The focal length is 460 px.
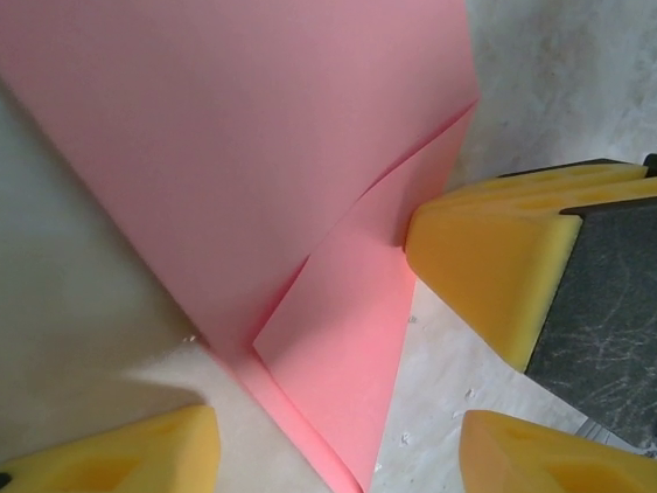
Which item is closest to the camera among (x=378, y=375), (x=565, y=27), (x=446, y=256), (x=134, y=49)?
(x=134, y=49)

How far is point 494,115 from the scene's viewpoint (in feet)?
0.465

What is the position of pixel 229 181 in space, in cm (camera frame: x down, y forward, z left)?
(-1.1, 8.1, 1.7)

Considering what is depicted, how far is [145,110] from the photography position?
6.8 centimetres

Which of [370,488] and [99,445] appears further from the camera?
[370,488]

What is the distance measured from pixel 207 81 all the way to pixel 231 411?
0.066m

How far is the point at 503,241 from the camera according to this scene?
8.6cm

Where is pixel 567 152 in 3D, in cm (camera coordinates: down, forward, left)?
(-4.1, 19.7, -10.4)

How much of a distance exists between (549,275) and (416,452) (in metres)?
0.120

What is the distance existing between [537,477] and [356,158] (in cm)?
7.0

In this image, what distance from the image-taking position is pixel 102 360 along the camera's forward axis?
7.4 cm

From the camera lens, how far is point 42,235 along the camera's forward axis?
0.063m

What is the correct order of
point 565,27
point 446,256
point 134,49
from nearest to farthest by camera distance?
point 134,49 → point 446,256 → point 565,27

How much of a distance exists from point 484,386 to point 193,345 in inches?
6.36

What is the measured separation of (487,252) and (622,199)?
25 millimetres

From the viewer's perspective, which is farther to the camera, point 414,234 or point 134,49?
point 414,234

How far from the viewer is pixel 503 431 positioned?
0.078m

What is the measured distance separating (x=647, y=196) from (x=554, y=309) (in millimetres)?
25

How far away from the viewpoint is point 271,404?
0.346ft

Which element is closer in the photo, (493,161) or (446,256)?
(446,256)

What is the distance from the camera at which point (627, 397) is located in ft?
0.286

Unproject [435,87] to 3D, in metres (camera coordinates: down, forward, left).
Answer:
(-0.040, 0.117, -0.027)

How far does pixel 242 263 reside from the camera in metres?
0.089
